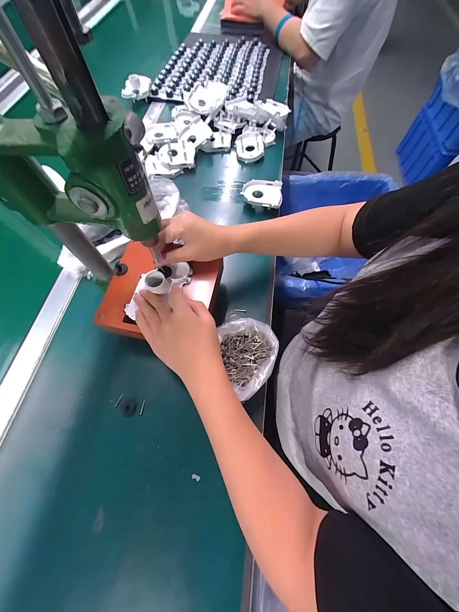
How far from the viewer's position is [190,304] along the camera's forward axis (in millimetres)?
285

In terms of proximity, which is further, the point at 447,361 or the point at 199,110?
the point at 199,110

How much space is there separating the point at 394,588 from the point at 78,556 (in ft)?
1.055

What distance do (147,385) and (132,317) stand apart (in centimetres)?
10.9

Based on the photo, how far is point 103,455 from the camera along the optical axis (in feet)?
0.990

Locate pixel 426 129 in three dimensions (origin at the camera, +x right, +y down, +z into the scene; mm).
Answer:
(1026, -920, 1187)

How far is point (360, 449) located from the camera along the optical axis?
0.208 m

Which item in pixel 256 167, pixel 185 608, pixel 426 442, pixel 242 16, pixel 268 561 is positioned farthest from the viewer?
pixel 242 16

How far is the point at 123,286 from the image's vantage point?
0.330 m

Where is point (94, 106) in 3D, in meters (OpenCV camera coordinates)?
(-0.090, -0.132, 0.152)

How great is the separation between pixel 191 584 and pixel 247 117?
0.843 m

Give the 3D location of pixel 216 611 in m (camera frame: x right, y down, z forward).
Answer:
(-0.014, 0.329, 0.246)

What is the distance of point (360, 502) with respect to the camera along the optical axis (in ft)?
0.648

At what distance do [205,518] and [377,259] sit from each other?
371 mm

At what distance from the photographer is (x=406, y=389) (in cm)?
20.2

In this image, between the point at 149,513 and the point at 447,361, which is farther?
the point at 149,513

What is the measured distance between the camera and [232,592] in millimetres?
250

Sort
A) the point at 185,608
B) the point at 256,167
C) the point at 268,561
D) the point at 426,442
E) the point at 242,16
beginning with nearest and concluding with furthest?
the point at 426,442 < the point at 268,561 < the point at 185,608 < the point at 256,167 < the point at 242,16

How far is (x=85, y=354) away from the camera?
366mm

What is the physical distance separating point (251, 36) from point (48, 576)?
1.330 metres

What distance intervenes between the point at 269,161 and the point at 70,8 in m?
0.499

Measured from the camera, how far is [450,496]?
15.1cm

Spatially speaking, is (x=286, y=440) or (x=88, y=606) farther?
(x=286, y=440)
